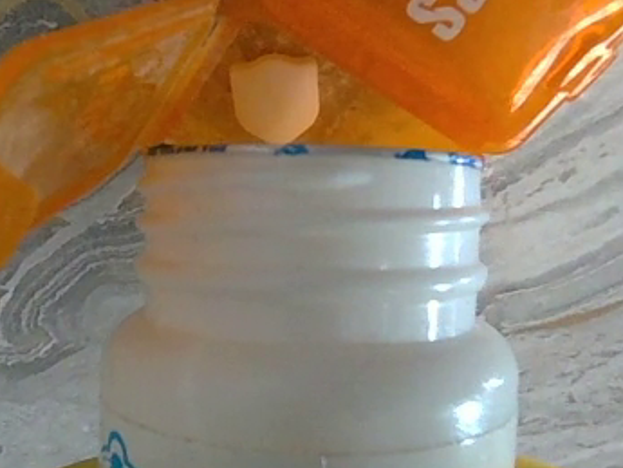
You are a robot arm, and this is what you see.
Prompt: camera to the spot at x=441, y=203 longer than camera to the pale pill at pixel x=277, y=98?
Response: No

Prompt: how far away is the spot at x=468, y=105 from the camera in this shot
Response: ~3.3 inches

Prompt: Could you check if the spot at x=114, y=439 is closer to the camera than 5 inches?
Response: Yes

Prompt: How much distance separates the camera from the spot at x=428, y=427?
Response: ~2.5 inches

Prompt: Is the spot at x=367, y=28 out past 5.2 inches from the camera?
Response: No

Prompt: how far away is the spot at x=557, y=306 from the camera in this shot
Response: ~5.5 inches

Prompt: How far is the spot at x=457, y=385 from where the picture was taken?
Response: ~2.6 inches

